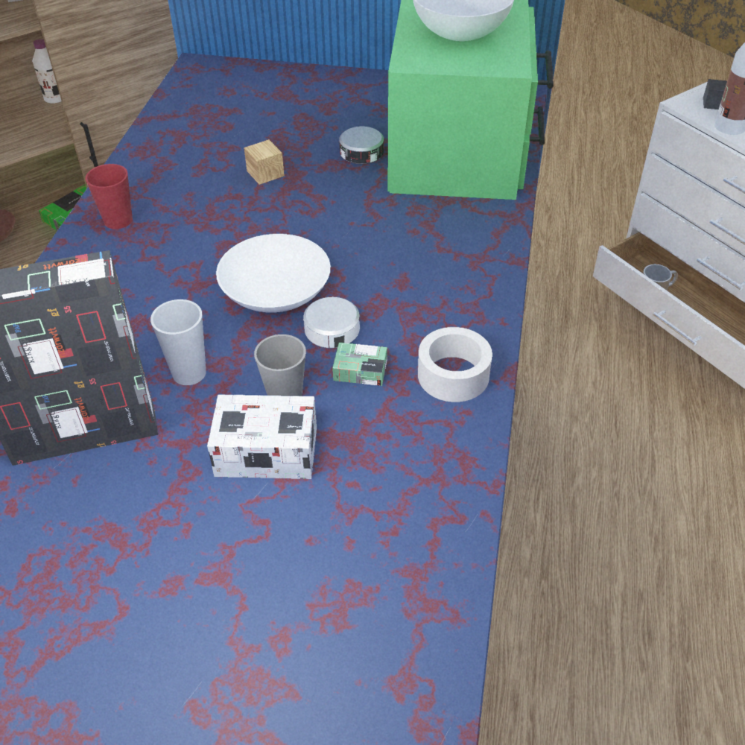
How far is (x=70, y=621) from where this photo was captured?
41.09 inches

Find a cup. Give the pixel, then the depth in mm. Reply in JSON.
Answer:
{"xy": [279, 358], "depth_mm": 1273}

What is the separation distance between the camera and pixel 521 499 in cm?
223.7

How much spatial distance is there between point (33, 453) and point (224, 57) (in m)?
1.141

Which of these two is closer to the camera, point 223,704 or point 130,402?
point 223,704

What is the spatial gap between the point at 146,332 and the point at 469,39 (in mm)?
731

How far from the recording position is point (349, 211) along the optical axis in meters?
1.591

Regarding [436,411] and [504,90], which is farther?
[504,90]

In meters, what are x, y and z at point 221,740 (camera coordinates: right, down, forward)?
(-0.160, 0.391, 0.947)

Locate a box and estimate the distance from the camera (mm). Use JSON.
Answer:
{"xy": [263, 436], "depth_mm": 1149}

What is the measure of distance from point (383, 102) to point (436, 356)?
75.5 centimetres

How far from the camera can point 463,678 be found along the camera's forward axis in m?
0.992

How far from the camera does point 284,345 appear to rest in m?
1.258

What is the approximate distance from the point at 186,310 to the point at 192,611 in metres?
0.432

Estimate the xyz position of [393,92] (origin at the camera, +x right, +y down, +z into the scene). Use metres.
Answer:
(0.035, -0.467, 1.482)

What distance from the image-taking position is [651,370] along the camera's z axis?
2.541 m

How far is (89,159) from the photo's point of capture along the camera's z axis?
231.9 centimetres

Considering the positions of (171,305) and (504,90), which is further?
(504,90)

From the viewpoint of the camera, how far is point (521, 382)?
251.3 centimetres
